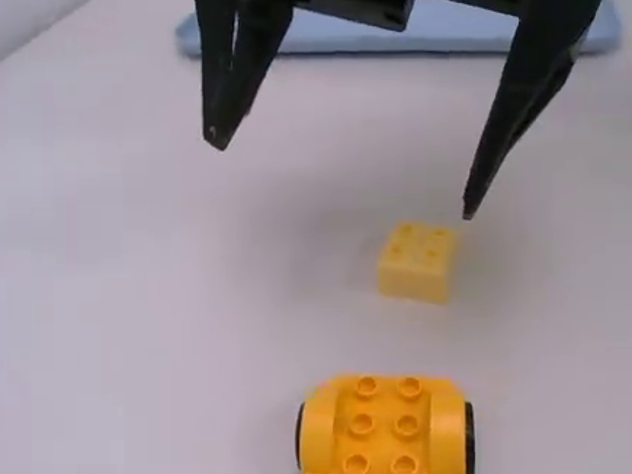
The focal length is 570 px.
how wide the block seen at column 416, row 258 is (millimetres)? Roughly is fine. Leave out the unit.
34

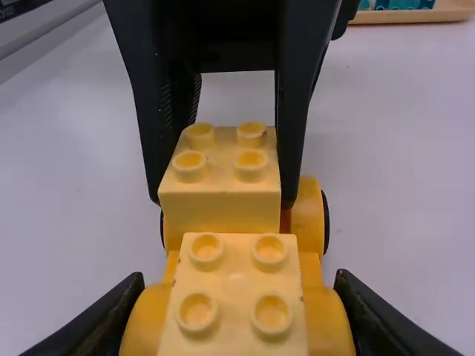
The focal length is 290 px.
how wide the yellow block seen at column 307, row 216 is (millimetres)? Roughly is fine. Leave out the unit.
11

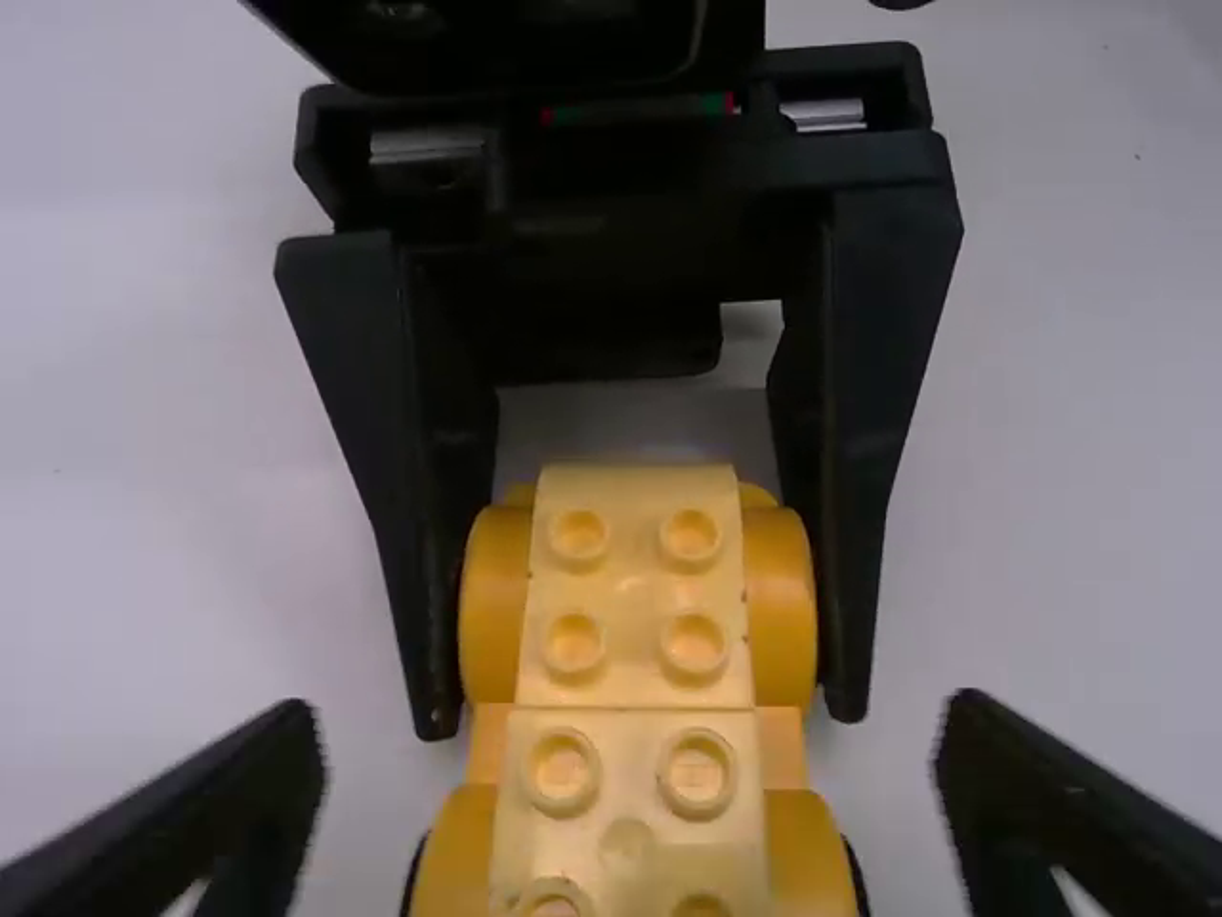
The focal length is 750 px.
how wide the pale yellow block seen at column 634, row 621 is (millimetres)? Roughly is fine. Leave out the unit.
30

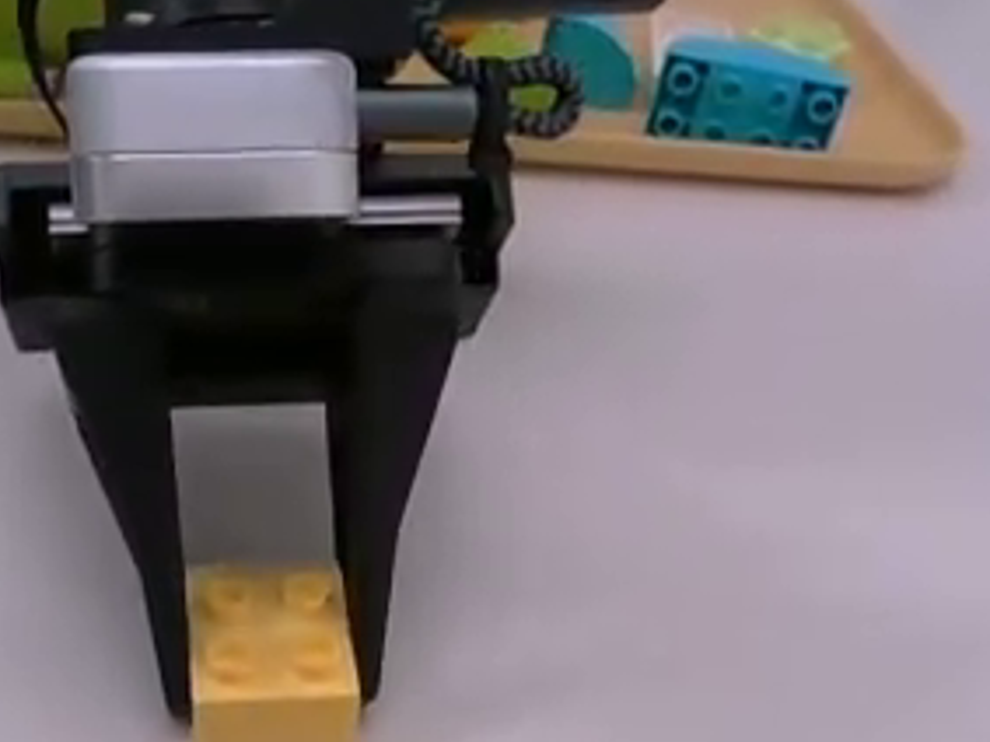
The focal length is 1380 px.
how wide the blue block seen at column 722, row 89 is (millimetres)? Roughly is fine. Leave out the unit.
32

